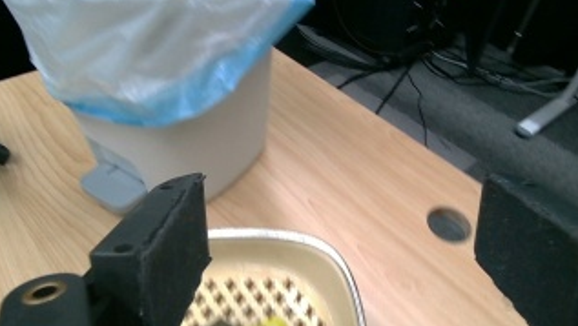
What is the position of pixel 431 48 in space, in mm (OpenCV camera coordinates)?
(712, -573, 1948)

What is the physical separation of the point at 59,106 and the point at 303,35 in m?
1.64

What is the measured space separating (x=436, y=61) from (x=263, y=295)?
1.98 metres

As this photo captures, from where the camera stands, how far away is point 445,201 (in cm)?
45.5

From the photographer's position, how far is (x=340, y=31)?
194.1 cm

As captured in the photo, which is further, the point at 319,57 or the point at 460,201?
the point at 319,57

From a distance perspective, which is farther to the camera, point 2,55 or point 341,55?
point 341,55

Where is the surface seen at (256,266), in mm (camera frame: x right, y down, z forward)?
(-21, 68, 259)

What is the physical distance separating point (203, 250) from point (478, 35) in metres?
1.83

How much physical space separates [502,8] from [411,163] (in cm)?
127.1

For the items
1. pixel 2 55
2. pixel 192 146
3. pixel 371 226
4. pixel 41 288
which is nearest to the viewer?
pixel 41 288

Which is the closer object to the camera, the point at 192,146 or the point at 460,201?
the point at 192,146

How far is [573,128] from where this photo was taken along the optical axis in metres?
1.66

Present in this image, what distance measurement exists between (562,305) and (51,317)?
8.3 cm

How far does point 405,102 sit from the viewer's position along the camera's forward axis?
171.7cm

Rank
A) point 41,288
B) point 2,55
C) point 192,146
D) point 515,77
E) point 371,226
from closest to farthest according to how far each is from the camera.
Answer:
point 41,288, point 192,146, point 371,226, point 2,55, point 515,77

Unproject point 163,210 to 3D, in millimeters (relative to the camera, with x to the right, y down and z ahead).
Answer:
(-24, 9, 78)

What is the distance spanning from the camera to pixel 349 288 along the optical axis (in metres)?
0.24

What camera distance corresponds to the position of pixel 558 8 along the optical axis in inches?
68.74

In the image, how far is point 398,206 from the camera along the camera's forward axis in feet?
1.46

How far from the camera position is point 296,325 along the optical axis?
0.24m

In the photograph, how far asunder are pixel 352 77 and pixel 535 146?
82.1 centimetres

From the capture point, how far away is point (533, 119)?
162.3cm
